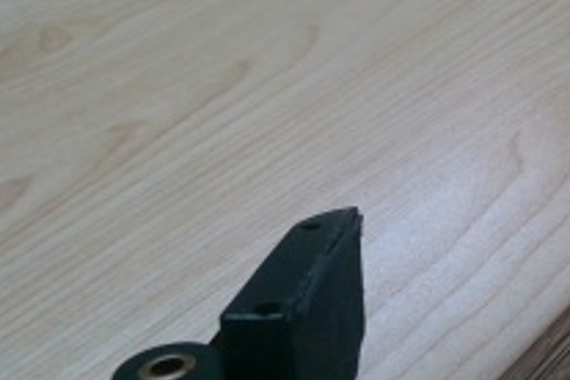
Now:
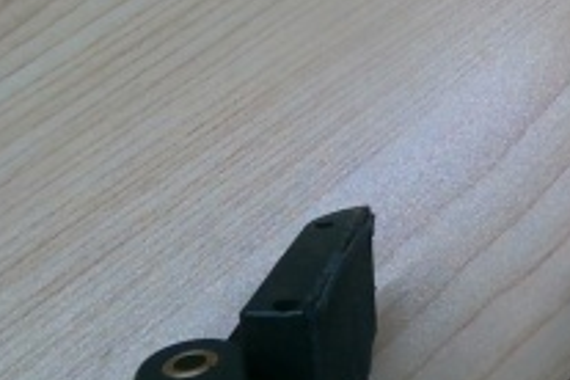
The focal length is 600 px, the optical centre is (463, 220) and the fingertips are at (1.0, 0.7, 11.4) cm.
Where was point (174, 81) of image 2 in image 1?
[237, 193]
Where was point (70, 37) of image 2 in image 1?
[165, 164]
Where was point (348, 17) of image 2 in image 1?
[352, 153]
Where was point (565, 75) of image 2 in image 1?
[496, 191]
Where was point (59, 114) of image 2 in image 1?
[159, 214]
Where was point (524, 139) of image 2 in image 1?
[469, 231]
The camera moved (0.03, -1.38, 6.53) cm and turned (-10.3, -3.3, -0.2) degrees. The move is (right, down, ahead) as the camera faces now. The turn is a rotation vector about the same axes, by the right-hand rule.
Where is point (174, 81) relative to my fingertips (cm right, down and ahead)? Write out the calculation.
Same point in image 1: (237, 193)
Lens distortion: small
Corrected for the turn = (237, 193) rotated by (10.3, 3.3, 0.2) degrees = (271, 84)
Disparity in x = 271 − 174 = 97 px
Pixels from centre = 271 − 463 = -192 px
Depth = (focal length × move right − pixels from centre × move ahead) / disparity = (600 × 0.03 − (-192) × 6.53) / 97 = (18 − (-1253.76)) / 97 = 1271.76 / 97 = 13.1 cm
Right of the camera = (x − centre x) × depth / focal length = (174 − 463) × 13.1 / 600 = -6.3 cm
Down from the camera = (y − centre y) × depth / focal length = (81 − 220) × 13.1 / 600 = -3.0 cm
Offset = (right, down, depth) − fingertips = (-6.3, -3.0, 13.1) − (1.0, 0.7, 11.4) = (-7.3, -3.7, 1.7) cm
If I closed now, would that point be between the fingertips? no
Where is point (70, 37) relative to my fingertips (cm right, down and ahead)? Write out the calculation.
Same point in image 1: (165, 164)
Lens distortion: small
Corrected for the turn = (165, 164) rotated by (10.3, 3.3, 0.2) degrees = (198, 54)
Disparity in x = 198 − 70 = 128 px
Pixels from centre = 198 − 463 = -265 px
Depth = (focal length × move right − pixels from centre × move ahead) / disparity = (600 × 0.03 − (-265) × 6.53) / 128 = (18 − (-1730.45)) / 128 = 1748.45 / 128 = 13.7 cm
Right of the camera = (x − centre x) × depth / focal length = (70 − 463) × 13.7 / 600 = -9.0 cm
Down from the camera = (y − centre y) × depth / focal length = (37 − 220) × 13.7 / 600 = -4.2 cm
Offset = (right, down, depth) − fingertips = (-9.0, -4.2, 13.7) − (1.0, 0.7, 11.4) = (-10.0, -4.9, 2.3) cm
If I closed now, would that point be between the fingertips? no
